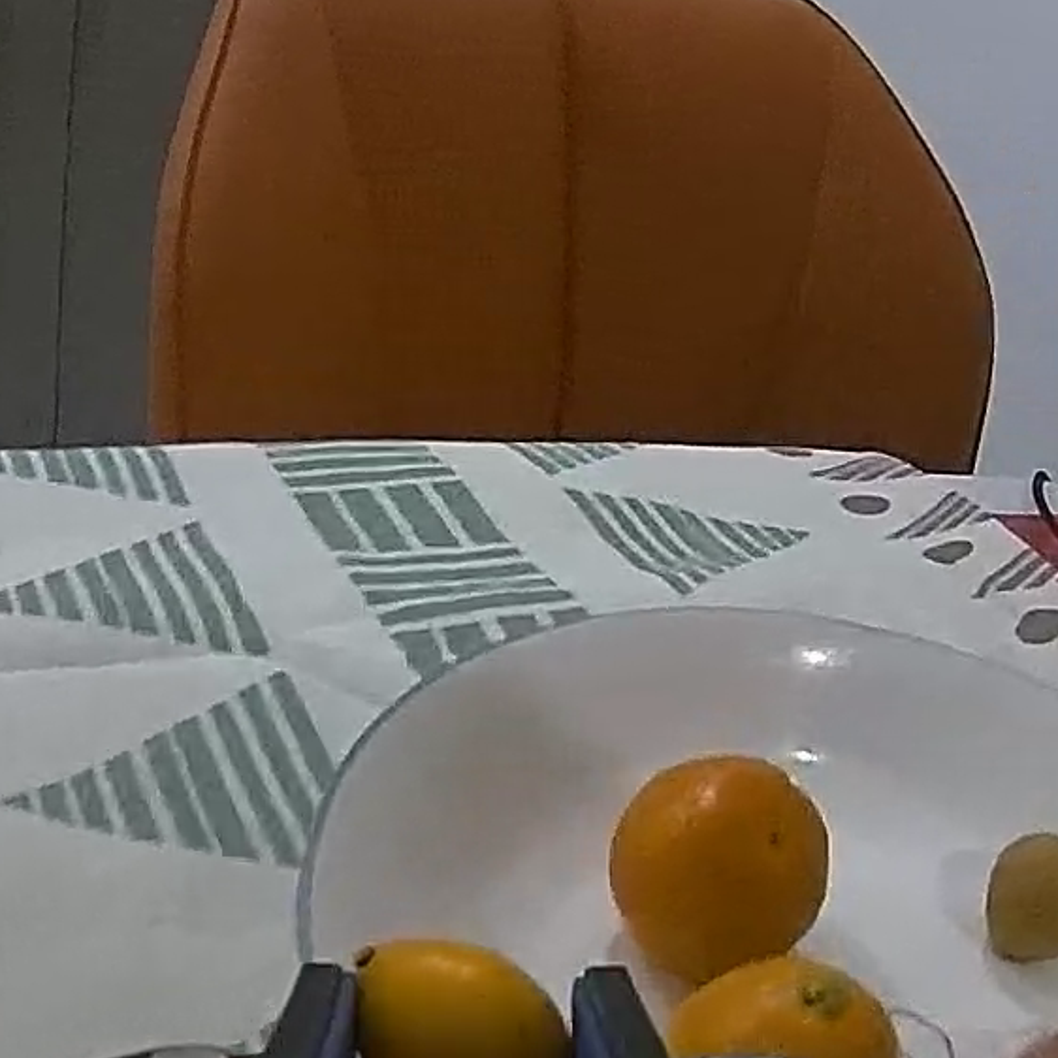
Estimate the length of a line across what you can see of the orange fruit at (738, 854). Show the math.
Real size ≈ 4.1 cm
Endpoints: (616, 901), (824, 823)
Size in the image = √((824 - 616)² + (901 - 823)²) = 222 px
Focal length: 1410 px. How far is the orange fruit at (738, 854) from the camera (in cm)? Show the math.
Distance from the camera = focal length · real size / size in the image = 1410 · 4.1 / 222 = 26.0 cm
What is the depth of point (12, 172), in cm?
143.5
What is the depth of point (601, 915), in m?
0.264
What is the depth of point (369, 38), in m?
0.601
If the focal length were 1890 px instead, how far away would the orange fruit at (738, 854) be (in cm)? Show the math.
Distance from the camera = focal length · real size / size in the image = 1890 · 4.1 / 222 = 34.9 cm
